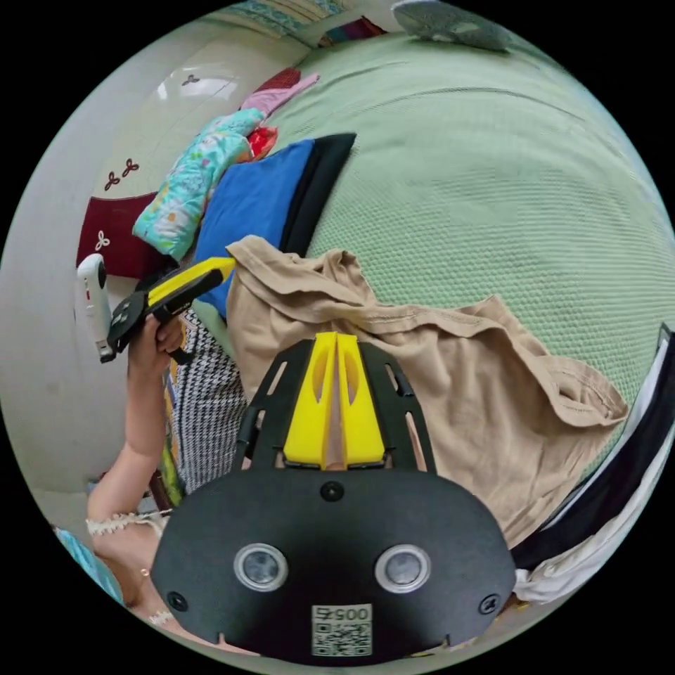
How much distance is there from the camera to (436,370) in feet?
0.632

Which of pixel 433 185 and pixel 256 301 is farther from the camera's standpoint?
pixel 256 301

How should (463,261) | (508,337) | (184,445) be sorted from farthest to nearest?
(184,445) → (463,261) → (508,337)

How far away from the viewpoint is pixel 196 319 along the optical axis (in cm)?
68.8

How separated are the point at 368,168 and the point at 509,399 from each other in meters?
0.373

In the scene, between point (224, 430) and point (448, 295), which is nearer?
point (448, 295)

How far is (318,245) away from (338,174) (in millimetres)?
138

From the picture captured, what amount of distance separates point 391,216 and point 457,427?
277 millimetres

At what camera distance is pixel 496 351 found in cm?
16.4

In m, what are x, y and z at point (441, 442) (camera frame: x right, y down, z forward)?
(0.122, 0.121, 0.196)

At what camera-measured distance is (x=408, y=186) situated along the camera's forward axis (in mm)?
212

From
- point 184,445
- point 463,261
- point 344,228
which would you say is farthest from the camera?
point 184,445

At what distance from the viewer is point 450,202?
0.610 ft

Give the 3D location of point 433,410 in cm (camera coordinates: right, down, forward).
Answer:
(10.9, 8.1, 20.4)

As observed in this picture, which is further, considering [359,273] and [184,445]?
[184,445]

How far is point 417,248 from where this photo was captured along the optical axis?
0.216 meters

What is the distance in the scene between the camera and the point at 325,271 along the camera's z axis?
10.84 inches

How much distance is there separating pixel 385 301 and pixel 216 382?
930mm

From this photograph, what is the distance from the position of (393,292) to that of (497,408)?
18.4cm

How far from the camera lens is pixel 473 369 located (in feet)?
0.590

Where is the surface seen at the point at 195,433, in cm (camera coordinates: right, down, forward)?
(-81.8, 52.6, 86.5)

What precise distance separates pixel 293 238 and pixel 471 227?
257mm

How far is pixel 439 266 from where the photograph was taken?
8.00 inches
